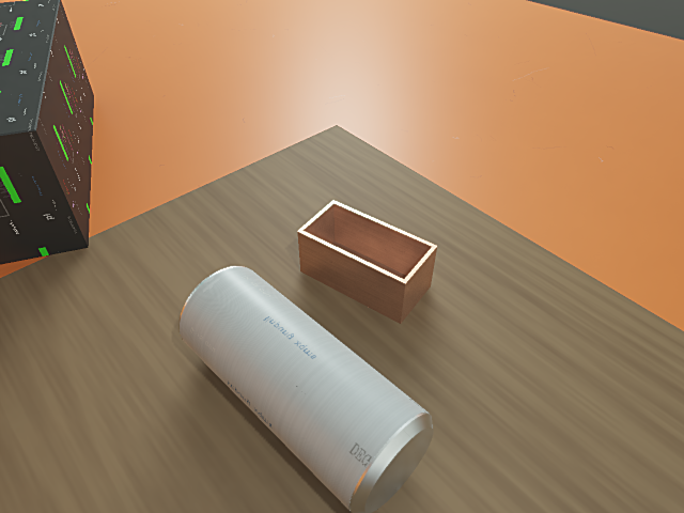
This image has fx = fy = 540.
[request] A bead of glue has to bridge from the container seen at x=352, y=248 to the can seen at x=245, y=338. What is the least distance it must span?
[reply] 0.041m.
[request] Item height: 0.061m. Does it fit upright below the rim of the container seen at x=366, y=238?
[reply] No.
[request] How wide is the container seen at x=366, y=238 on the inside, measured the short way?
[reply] 0.033m.
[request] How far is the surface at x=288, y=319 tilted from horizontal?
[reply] 20°.
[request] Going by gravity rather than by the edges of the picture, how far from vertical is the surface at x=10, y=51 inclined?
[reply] 90°.
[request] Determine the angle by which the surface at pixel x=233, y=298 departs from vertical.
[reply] 84°.
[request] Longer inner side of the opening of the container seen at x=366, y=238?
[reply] 0.072m.
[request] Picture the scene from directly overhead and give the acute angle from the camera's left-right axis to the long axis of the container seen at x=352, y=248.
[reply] 35°.
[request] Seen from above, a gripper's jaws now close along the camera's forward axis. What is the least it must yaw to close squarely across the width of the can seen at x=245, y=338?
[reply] 45°.
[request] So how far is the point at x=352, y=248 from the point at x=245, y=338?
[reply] 0.132m.
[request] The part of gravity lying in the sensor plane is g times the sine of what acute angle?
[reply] 46°.
